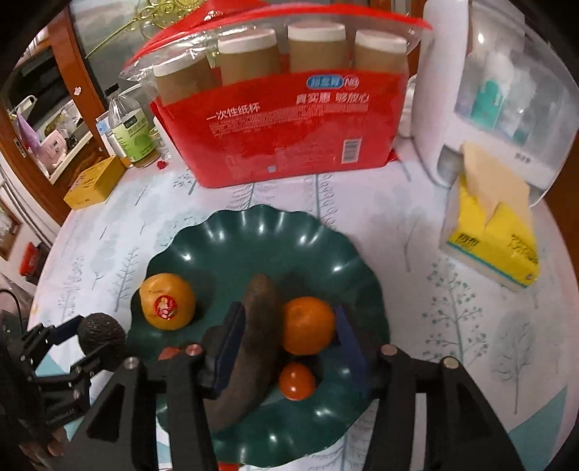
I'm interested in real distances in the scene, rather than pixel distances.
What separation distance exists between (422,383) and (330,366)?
10.6cm

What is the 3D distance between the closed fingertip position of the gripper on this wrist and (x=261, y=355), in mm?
39

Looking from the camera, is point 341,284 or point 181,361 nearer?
point 181,361

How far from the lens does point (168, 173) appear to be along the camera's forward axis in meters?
0.337

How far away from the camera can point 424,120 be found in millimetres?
223

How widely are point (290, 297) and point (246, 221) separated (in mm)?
91

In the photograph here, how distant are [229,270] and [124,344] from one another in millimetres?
137

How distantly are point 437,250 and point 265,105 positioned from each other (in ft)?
0.769

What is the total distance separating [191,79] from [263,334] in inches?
8.84

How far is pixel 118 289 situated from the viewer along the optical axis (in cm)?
22.4

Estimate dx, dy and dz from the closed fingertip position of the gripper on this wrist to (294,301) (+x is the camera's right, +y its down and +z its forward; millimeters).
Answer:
(1, 3, 33)

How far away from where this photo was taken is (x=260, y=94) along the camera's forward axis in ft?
0.547

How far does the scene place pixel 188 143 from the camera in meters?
0.210

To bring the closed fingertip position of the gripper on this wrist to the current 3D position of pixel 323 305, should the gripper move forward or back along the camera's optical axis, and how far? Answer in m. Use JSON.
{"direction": "forward", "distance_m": 0.027}

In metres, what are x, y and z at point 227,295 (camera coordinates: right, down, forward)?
(-0.060, 0.043, 0.201)

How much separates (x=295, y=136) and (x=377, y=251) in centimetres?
15.2

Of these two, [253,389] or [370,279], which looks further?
[370,279]

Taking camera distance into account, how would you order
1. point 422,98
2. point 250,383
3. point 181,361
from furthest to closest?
point 422,98 → point 250,383 → point 181,361

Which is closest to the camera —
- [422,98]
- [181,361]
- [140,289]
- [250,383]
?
[181,361]

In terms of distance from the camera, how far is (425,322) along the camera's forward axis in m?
0.170

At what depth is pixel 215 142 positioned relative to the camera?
0.213 m

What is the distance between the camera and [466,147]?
15.9cm

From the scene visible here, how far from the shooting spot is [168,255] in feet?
0.694

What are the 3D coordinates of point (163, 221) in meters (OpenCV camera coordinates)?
(-0.179, -0.040, 0.273)

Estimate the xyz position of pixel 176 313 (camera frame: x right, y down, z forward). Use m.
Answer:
(-0.095, 0.053, 0.160)

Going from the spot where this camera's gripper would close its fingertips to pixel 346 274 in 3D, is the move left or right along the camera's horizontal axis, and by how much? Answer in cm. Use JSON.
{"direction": "right", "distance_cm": 4.8}

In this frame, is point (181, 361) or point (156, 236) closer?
point (181, 361)
